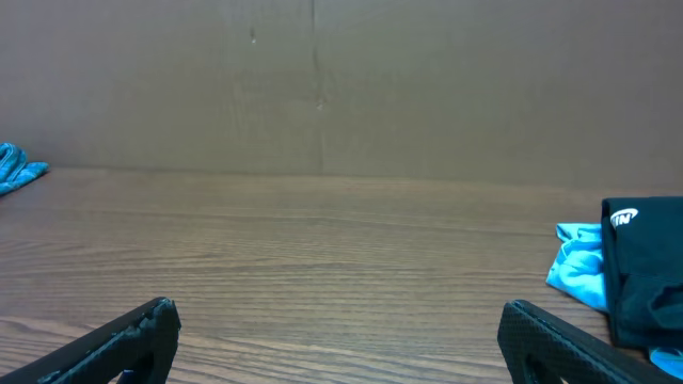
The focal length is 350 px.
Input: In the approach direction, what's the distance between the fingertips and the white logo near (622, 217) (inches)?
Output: About 9.4 in, forward only.
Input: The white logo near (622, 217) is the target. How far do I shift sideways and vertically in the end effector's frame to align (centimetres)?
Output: Move the gripper 29.0 cm right and 9.9 cm down.
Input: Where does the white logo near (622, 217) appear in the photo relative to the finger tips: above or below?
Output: The white logo near (622, 217) appears above the finger tips in the photo.
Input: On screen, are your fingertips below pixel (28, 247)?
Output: Yes.
